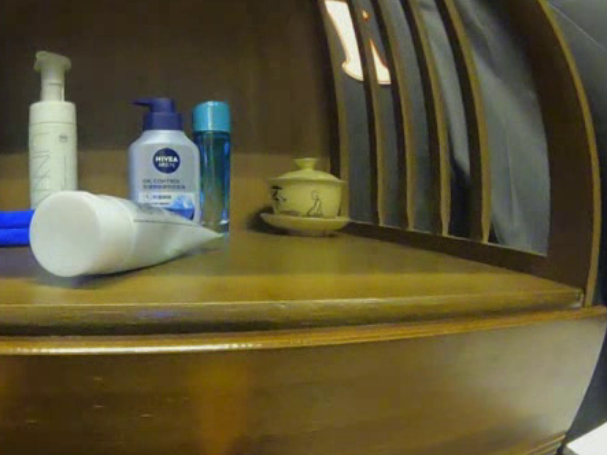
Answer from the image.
From the lens, the point at (x=92, y=241) is about 153 millimeters away.
The z-distance from the camera to the point at (x=247, y=163) is 502 millimeters.
Comparing how far the point at (x=50, y=28) and the blue-capped pump bottle at (x=162, y=162) are from the camera, the nearer is the blue-capped pump bottle at (x=162, y=162).
The distance from the blue-capped pump bottle at (x=162, y=162) to the point at (x=247, y=163) is 158 millimeters.
Weighing the point at (x=282, y=121) against the point at (x=32, y=128) for camera distance, the nearer is the point at (x=32, y=128).
Along the camera's viewing axis, the point at (x=139, y=267) is 190 millimeters out.
Between the point at (x=22, y=7) and the point at (x=32, y=128), the distance is 229 millimeters.
Taking depth into account, the point at (x=139, y=267) and the point at (x=50, y=28) are 410 millimeters apart.
